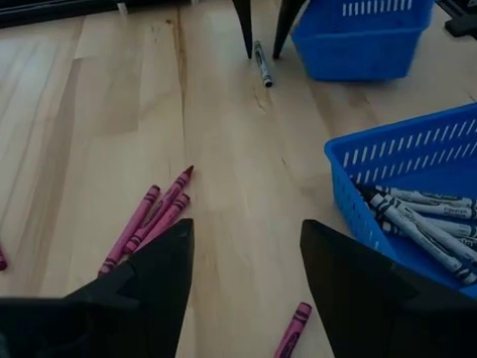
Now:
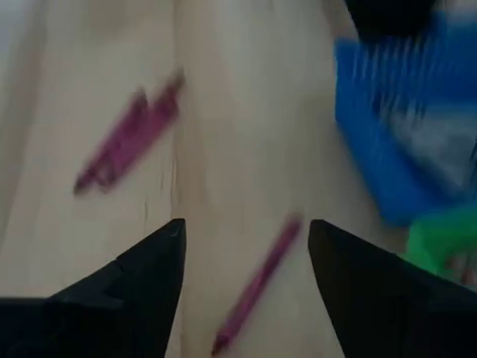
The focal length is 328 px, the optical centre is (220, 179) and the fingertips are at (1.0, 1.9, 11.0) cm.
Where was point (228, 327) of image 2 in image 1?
out of view
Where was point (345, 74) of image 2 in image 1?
[338, 164]
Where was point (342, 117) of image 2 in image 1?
[338, 198]
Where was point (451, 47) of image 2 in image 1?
[430, 132]
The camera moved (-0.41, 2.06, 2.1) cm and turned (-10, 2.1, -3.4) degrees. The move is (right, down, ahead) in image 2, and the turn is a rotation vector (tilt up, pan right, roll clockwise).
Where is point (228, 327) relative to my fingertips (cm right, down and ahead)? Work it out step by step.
Same point in image 1: out of view, so can't triangulate
Estimated depth ≈ 17.8 cm
Right of the camera = (x − centre x) × depth ÷ focal length = (228 − 220) × 17.8 ÷ 328 = 0.4 cm
Down from the camera = (y − centre y) × depth ÷ focal length = (327 − 179) × 17.8 ÷ 328 = 8.0 cm
Offset = (right, down, depth) − fingertips = (0.4, 8.0, 17.8) − (1.0, 1.9, 11.0) = (-0.6, 6.1, 6.8) cm
Would the fingertips close on that exact spot? no
